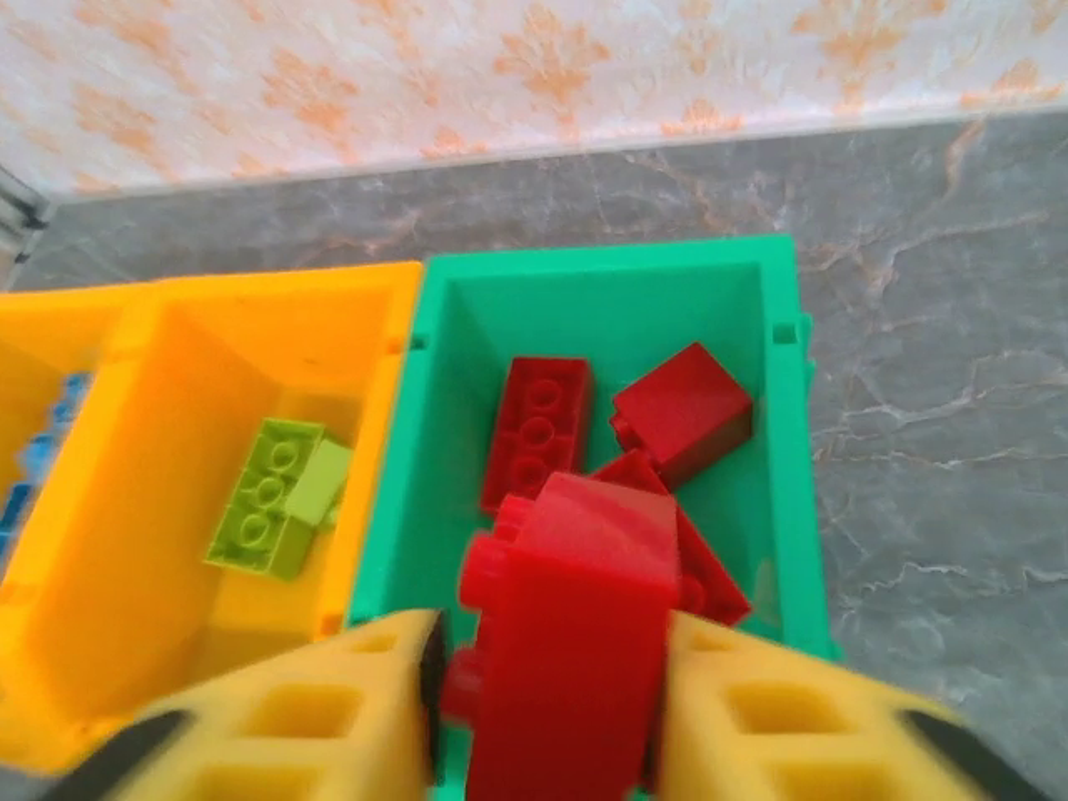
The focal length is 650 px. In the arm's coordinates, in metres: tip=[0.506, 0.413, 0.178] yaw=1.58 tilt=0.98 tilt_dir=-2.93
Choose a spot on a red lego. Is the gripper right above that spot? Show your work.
Red lego: pixel (576, 653)
Going straight down, the gripper lands at: (543, 640)
Gap right in the picture ≈ 0.009 m
Gap up in the picture ≈ -0.004 m
Picture right, in the arm's axes = (cos(yaw), sin(yaw)) = (cos(1.58), sin(1.58)) = (-0.009, 1.000)
Picture up, in the arm's axes = (-sin(yaw), cos(yaw)) = (-1.000, -0.009)
Move = gap right · picture right + gap up · picture up = 0.009 · (-0.009, 1.000) + (-0.004) · (-1.000, -0.009) = (0.004, 0.009) m
Goal = tip + move = (0.506, 0.413) + (0.004, 0.009) = (0.510, 0.422) m
Distance to move = √(0.004² + 0.009²) = 0.010 m
Lined up (within 0.02 m)? 0.010 < 0.02, so yes
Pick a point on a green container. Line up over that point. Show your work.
Green container: pixel (584, 284)
Going straight down, the gripper lands at: (543, 640)
Gap right in the picture ≈ -0.008 m (measured parallel to the ground, though from here the point appears right of the landing spot)
Gap up in the picture ≈ 0.121 m
Picture right, in the arm's axes = (cos(yaw), sin(yaw)) = (cos(1.58), sin(1.58)) = (-0.009, 1.000)
Picture up, in the arm's axes = (-sin(yaw), cos(yaw)) = (-1.000, -0.009)
Move = gap right · picture right + gap up · picture up = -0.008 · (-0.009, 1.000) + 0.121 · (-1.000, -0.009) = (-0.121, -0.009) m
Goal = tip + move = (0.506, 0.413) + (-0.121, -0.009) = (0.385, 0.404) m
Distance to move = √((-0.121)² + (-0.009)²) = 0.121 m
Lined up already (within 0.02 m)? 0.121 ≥ 0.02, so no
